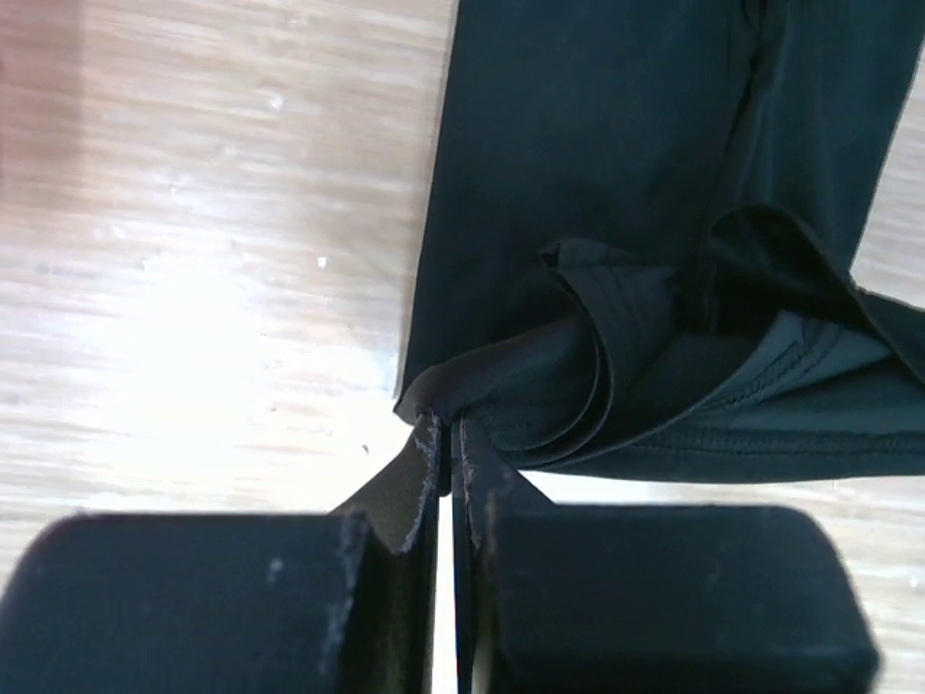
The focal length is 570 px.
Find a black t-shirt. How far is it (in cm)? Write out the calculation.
Pixel: (627, 158)
Endpoints: (424, 240), (857, 240)
Apparent span = 857 − 424 = 433 px
Physical span ≈ 21.3 cm
Distance from the camera = focal length × physical span ÷ apparent span = 570 × 21.3 ÷ 433 = 28.0 cm
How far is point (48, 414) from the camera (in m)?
0.281
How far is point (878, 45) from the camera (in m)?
0.253
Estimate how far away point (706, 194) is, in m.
0.267
